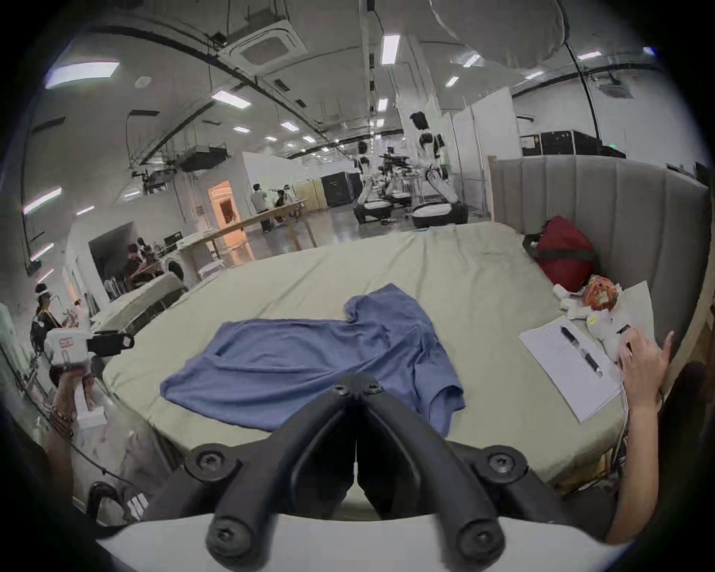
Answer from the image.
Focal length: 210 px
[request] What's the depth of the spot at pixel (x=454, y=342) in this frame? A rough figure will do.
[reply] 0.4 meters.
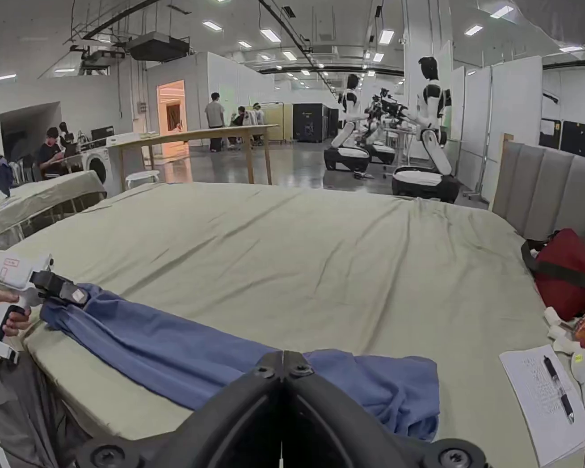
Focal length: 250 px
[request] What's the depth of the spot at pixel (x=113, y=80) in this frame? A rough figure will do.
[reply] 5.6 meters.
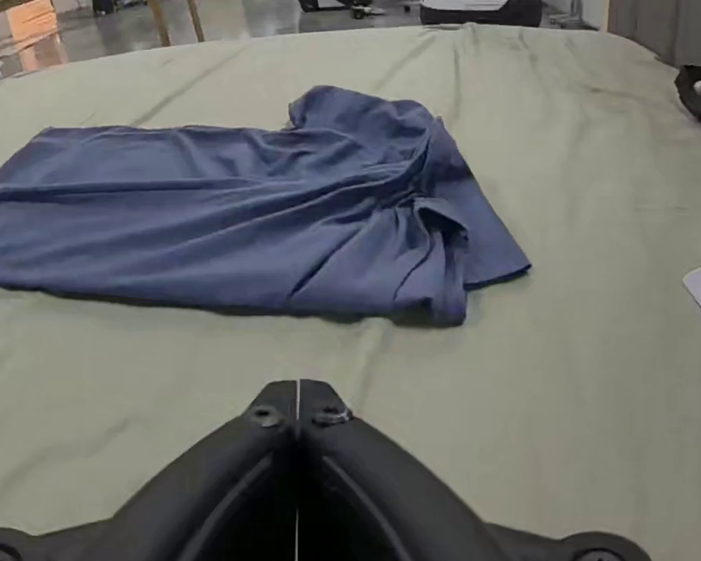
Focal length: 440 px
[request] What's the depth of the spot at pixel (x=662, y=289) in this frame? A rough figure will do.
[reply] 0.3 meters.
